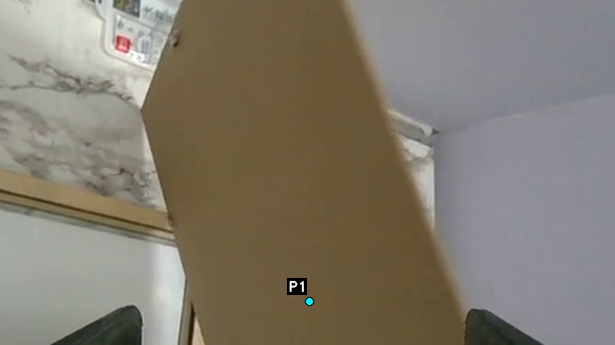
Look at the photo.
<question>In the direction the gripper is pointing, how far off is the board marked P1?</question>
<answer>Still 9.5 cm.</answer>
